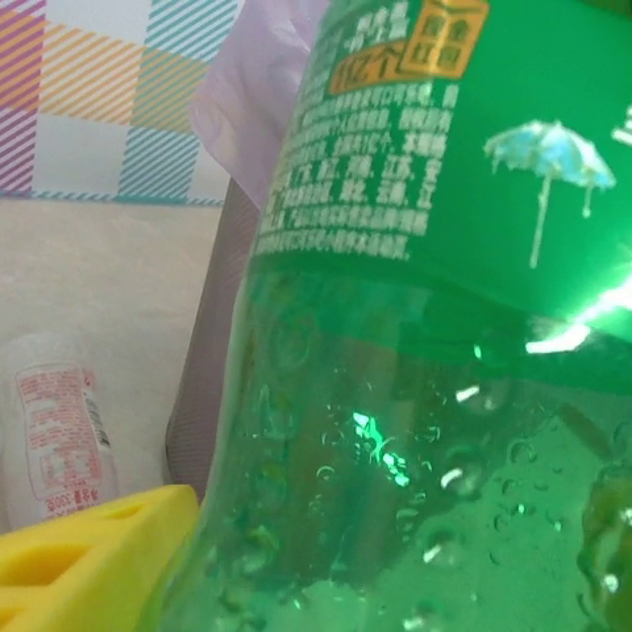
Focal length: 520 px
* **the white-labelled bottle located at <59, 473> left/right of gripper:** left
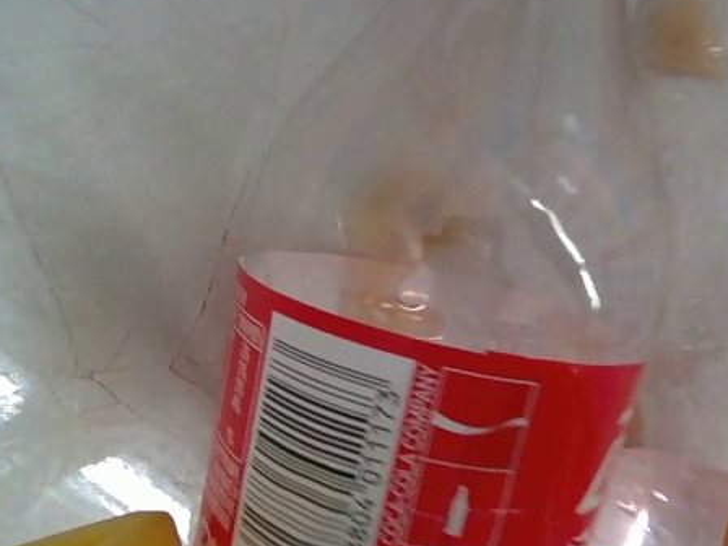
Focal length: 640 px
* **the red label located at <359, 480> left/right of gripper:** left
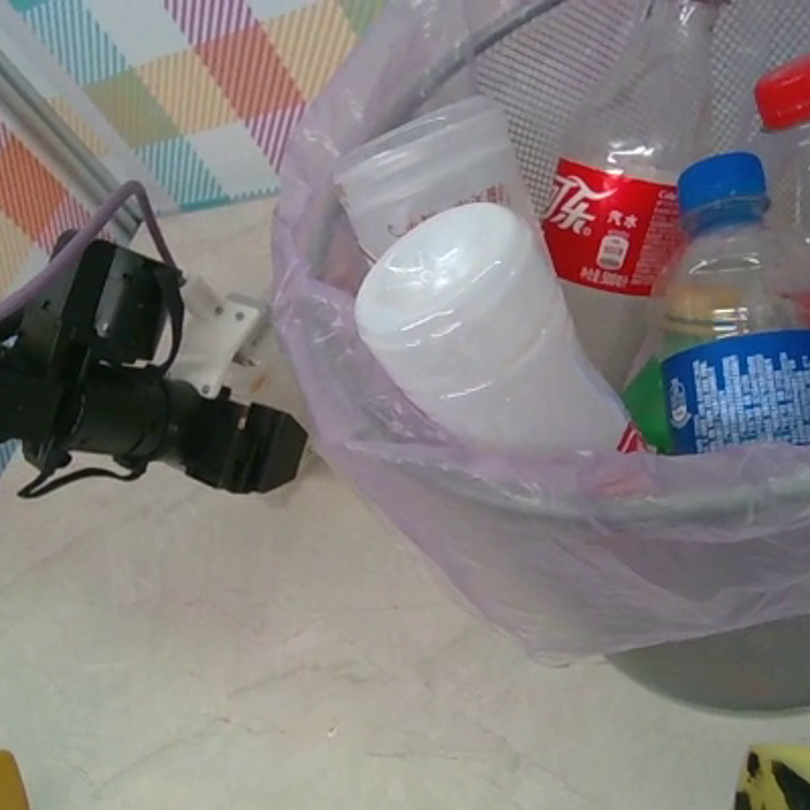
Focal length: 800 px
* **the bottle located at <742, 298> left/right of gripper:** right
